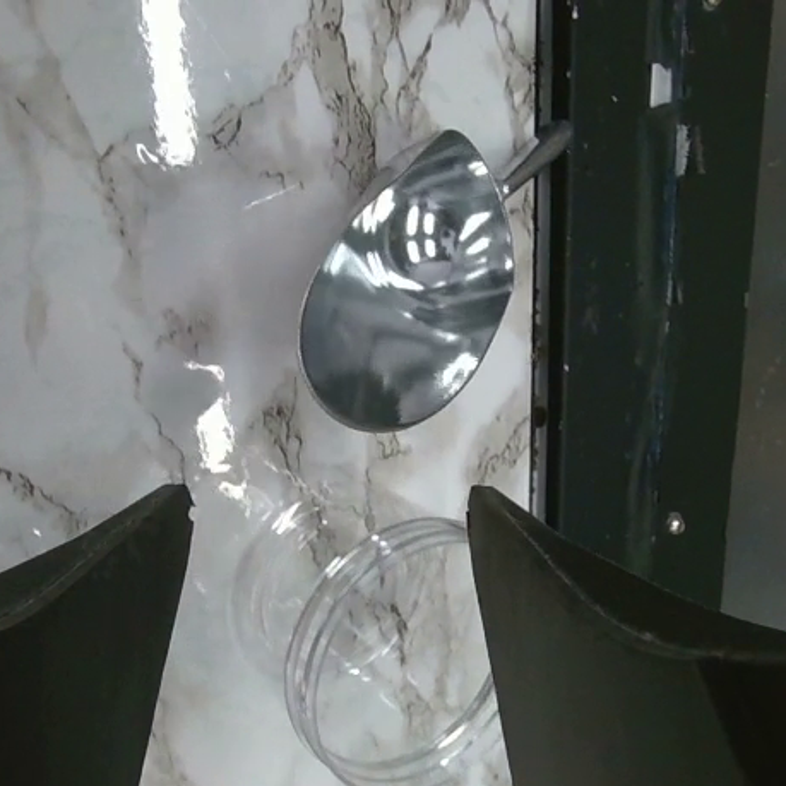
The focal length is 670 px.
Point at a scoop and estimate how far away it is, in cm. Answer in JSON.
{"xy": [410, 291], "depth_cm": 20.5}
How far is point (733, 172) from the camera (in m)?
0.31
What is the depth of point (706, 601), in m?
0.37
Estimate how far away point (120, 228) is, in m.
0.19
